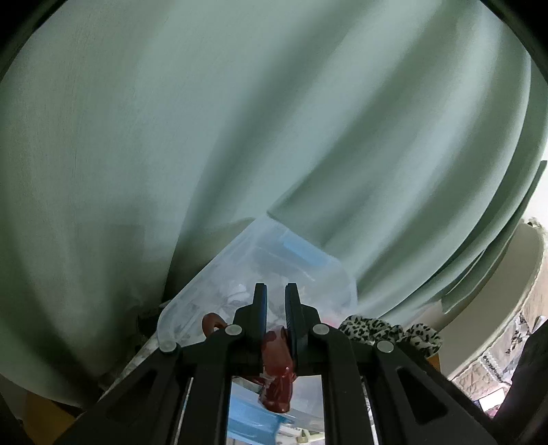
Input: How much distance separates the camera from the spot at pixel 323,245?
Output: Roughly 45.0 centimeters
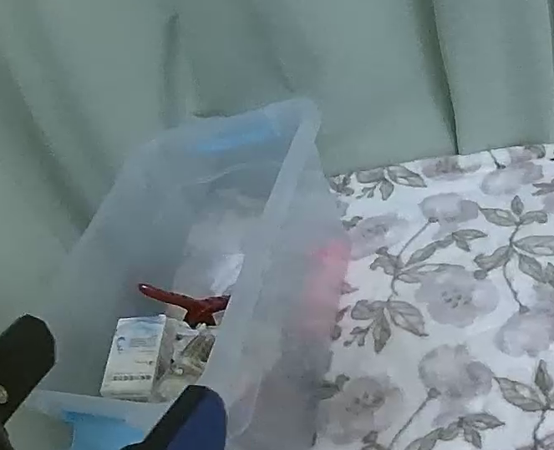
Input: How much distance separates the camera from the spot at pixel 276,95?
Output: Roughly 48.1 centimeters
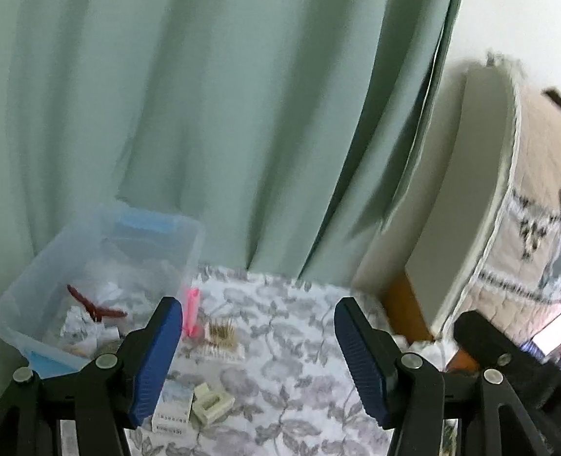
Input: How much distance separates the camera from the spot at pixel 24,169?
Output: Roughly 34.3 centimeters
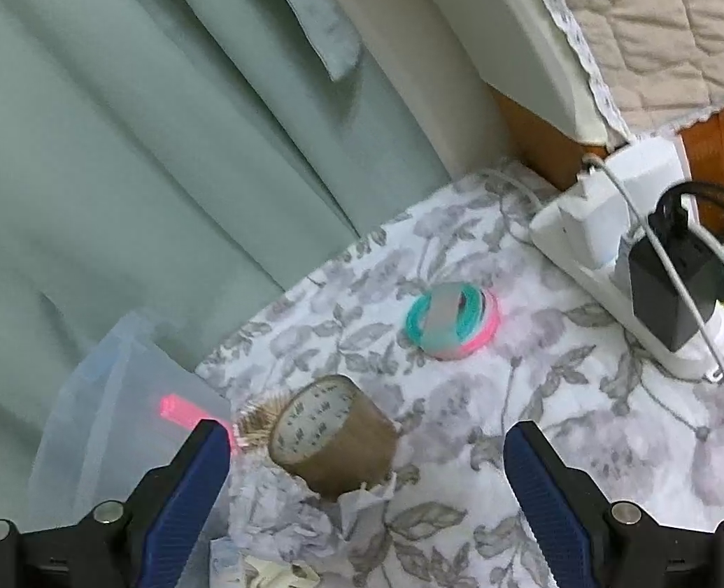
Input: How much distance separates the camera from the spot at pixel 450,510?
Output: Roughly 25.4 centimeters
